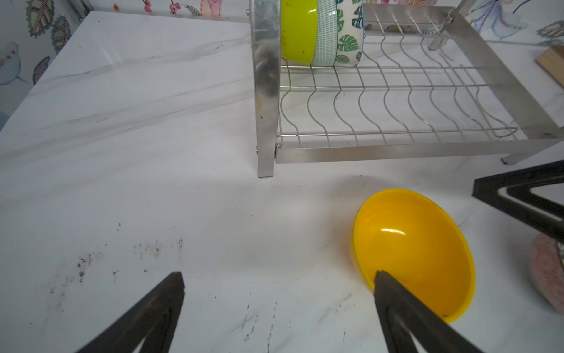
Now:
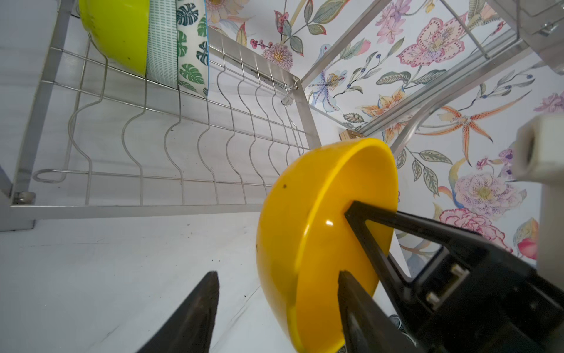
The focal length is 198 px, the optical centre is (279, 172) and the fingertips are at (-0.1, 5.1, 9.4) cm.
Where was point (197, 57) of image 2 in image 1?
[353, 24]
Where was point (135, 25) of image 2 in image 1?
[308, 21]
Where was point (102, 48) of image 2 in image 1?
[284, 53]
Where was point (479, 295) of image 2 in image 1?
out of view
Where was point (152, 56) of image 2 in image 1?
[319, 42]
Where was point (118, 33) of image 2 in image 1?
[298, 34]
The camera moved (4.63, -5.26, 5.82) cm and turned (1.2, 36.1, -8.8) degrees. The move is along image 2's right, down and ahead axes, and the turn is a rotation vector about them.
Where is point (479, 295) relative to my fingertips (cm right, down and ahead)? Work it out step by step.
Same point in image 1: out of view, so can't triangulate
Depth ≈ 10.1 cm
Right of the camera ≈ 10.2 cm
Down from the camera ≈ 5.9 cm
Offset = (right, down, depth) − fingertips = (10.2, 5.9, 10.1) − (-0.1, 5.1, 9.4) = (10.3, 0.8, 0.7) cm
Between the fingers? no
